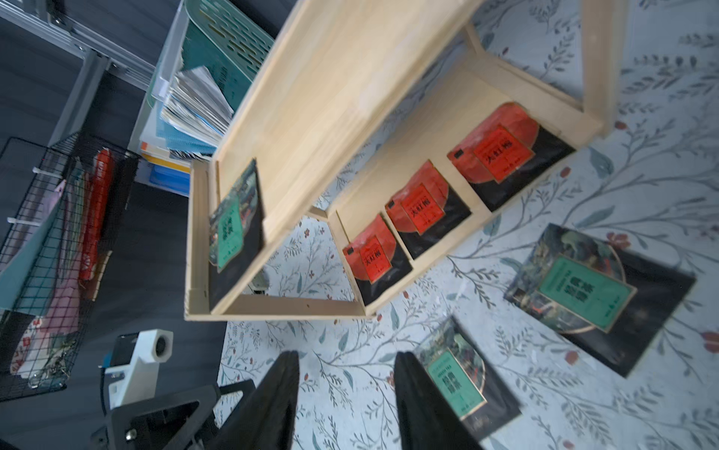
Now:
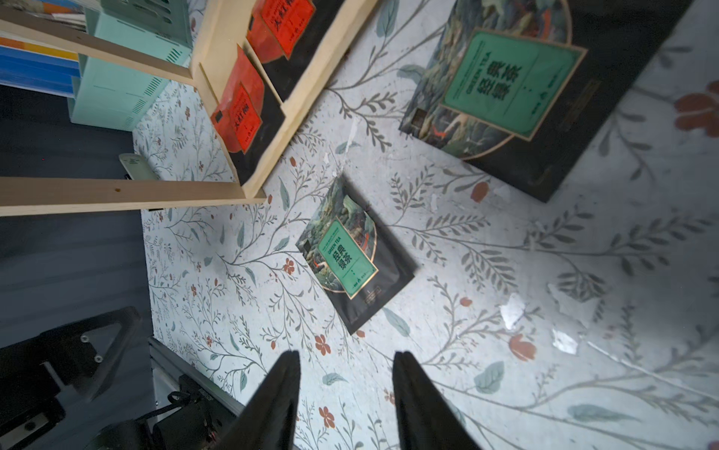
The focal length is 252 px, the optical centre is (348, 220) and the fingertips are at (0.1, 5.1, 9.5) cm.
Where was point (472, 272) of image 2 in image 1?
[572, 419]
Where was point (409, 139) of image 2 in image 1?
[511, 305]
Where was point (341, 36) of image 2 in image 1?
[464, 233]
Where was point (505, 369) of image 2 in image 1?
out of view
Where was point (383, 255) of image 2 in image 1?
[491, 389]
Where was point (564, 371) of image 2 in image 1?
out of view
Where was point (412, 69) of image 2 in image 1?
[512, 261]
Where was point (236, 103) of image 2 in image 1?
[369, 248]
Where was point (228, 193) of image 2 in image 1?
[356, 311]
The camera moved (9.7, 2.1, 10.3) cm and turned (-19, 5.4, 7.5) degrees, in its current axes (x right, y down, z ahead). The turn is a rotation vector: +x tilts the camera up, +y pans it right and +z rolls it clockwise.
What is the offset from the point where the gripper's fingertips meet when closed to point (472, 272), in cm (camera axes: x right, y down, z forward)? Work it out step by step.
In image 1: (572, 419)
Lens distortion: small
Without the rotation = (572, 419) rotated by (19, -5.4, -7.5) degrees = (518, 279)
Shift in x = 518 - 472 = 46 px
Pixels from centre = 518 - 348 = 170 px
Depth = (focal length * move right - pixels from centre * move ahead) / shift = (252 * 9.7 - 170 * 10.3) / 46 = (2444.4 - 1751) / 46 = 693.4 / 46 = 15.1 cm
Right of the camera: about 7.4 cm
Down from the camera: about 2.9 cm
From the fingertips = (right, down, depth) - fingertips = (7.4, 2.9, 15.1) - (0.1, 5.1, 9.5) = (7.3, -2.2, 5.6) cm
Between the fingers? no
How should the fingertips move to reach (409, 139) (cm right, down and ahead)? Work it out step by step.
In image 1: (511, 305)
Lens distortion: small
Without the rotation = (511, 305) rotated by (19, -5.4, -7.5) degrees = (477, 198)
Shift in x = 477 - 409 = 68 px
Pixels from centre = 477 - 348 = 129 px
Depth = (focal length * move right - pixels from centre * move ahead) / shift = (252 * 9.7 - 129 * 10.3) / 68 = (2444.4 - 1328.7) / 68 = 1115.7 / 68 = 16.4 cm
Right of the camera: about 4.0 cm
Down from the camera: about -4.9 cm
From the fingertips = (right, down, depth) - fingertips = (4.0, -4.9, 16.4) - (0.1, 5.1, 9.5) = (3.9, -10.0, 6.9) cm
Between the fingers? no
